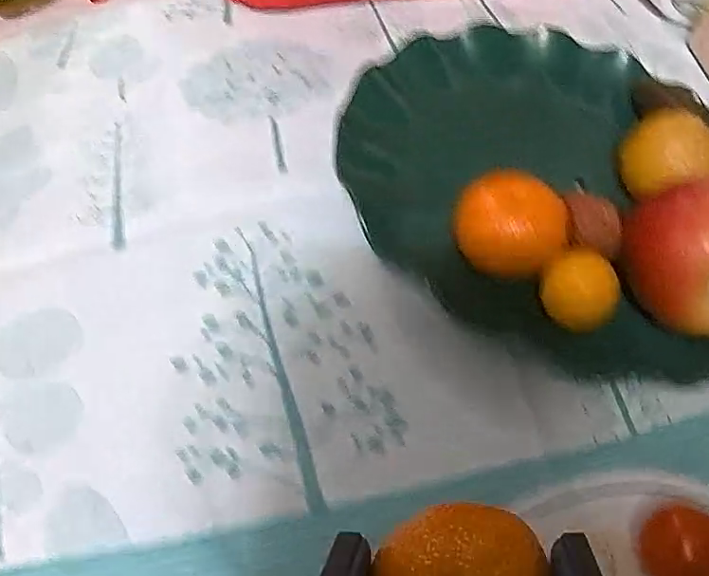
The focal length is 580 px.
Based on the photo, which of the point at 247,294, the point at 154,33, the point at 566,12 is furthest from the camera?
the point at 566,12

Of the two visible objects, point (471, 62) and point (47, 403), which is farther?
point (471, 62)

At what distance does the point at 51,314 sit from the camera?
9.25 inches

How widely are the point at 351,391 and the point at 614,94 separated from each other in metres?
0.249

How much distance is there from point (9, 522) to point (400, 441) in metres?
0.158

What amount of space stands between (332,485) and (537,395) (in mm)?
88

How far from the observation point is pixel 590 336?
0.221 meters

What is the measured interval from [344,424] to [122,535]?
92 millimetres

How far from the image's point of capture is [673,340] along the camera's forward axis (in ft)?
0.727

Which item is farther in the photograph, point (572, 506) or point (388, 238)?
point (388, 238)

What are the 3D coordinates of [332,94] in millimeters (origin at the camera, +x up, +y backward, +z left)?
(110, -320, 15)

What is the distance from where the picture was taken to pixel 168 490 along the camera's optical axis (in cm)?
19.4

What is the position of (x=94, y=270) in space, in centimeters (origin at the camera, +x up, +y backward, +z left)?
(1.2, -24.8, 11.9)

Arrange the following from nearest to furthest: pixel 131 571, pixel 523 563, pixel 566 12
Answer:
pixel 523 563, pixel 131 571, pixel 566 12

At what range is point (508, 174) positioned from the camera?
233 mm

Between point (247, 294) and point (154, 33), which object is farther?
point (154, 33)

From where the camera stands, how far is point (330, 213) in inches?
10.55

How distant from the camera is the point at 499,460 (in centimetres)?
20.3

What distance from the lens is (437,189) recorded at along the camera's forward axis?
0.884 ft

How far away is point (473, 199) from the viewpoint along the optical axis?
229 millimetres

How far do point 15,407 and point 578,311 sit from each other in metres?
0.231

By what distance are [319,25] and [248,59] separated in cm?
5.9

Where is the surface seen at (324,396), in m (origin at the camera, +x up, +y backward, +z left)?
(-0.040, -0.216, 0.011)
